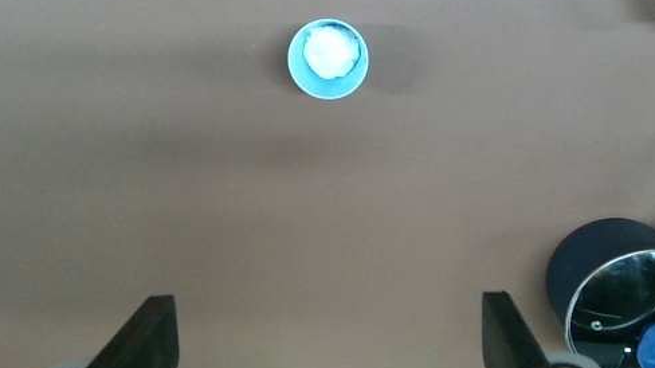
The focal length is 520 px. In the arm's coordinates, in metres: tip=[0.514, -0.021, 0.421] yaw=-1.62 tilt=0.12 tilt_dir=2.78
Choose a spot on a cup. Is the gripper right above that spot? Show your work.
Cup: pixel (328, 51)
Where the gripper would land: (365, 76)
Error right in the picture ≈ -0.039 m
Error up in the picture ≈ 0.031 m
Picture right, in the arm's axes = (cos(yaw), sin(yaw)) = (cos(-1.62), sin(-1.62)) = (-0.049, -0.999)
Picture up, in the arm's axes = (-sin(yaw), cos(yaw)) = (0.999, -0.049)
Move = error right × picture right + error up × picture up = -0.039 × (-0.049, -0.999) + 0.031 × (0.999, -0.049) = (0.033, 0.037) m
New position = tip + move = (0.514, -0.021) + (0.033, 0.037) = (0.547, 0.016) m
Distance to move = √(0.033² + 0.037²) = 0.050 m
Lined up (within 0.02 m)? 0.050 ≥ 0.02, so no
